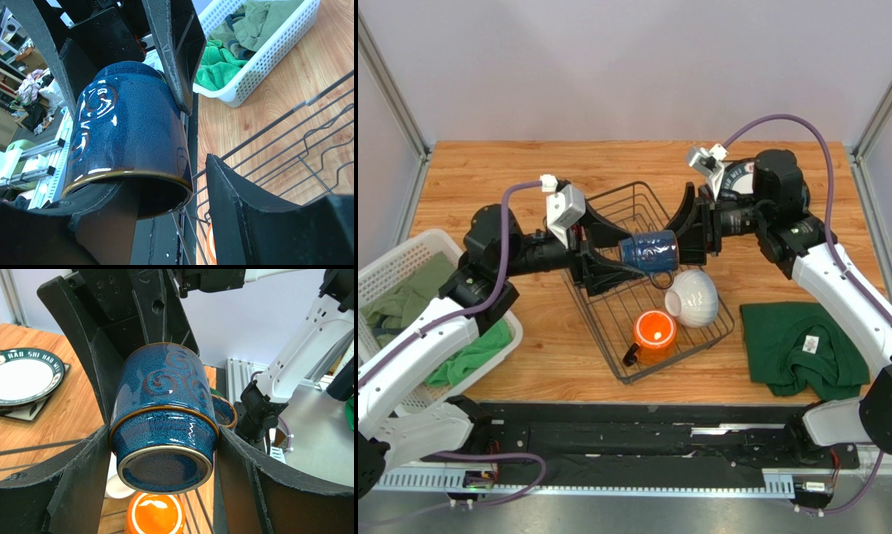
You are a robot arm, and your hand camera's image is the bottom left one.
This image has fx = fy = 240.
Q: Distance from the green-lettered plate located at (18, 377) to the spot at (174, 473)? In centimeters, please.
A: 59.7 cm
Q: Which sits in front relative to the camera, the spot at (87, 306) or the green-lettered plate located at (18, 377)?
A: the spot at (87, 306)
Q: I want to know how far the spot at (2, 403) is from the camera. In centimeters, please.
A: 49.3 cm
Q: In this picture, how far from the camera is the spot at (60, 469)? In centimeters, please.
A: 7.9 cm
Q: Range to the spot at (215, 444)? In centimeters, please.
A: 13.0 cm
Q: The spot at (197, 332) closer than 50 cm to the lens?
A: no
